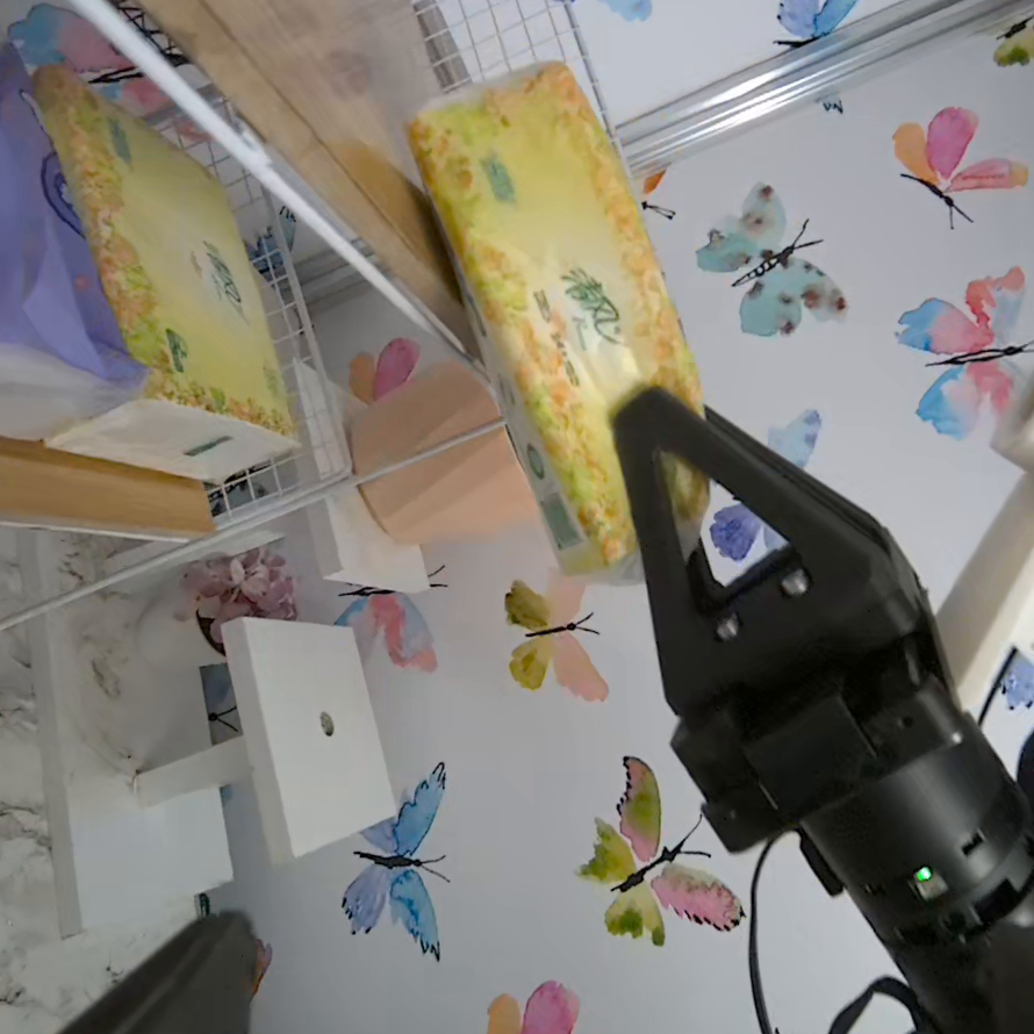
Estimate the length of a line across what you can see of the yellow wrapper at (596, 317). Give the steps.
True size ≈ 5.1 cm
Edge pixels: (485, 357), (667, 293)
Size in pixels = √((667 − 485)² + (357 − 293)²) = 193 px
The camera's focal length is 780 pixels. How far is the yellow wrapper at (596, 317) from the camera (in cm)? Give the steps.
Distance = focal length × true size ÷ size in pixels = 780 × 5.1 ÷ 193 = 20.6 cm
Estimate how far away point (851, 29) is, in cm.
72.2
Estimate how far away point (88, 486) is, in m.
0.292
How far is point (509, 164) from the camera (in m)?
0.199
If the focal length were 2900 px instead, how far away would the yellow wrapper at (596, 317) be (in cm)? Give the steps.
Distance = focal length × true size ÷ size in pixels = 2900 × 5.1 ÷ 193 = 76.6 cm
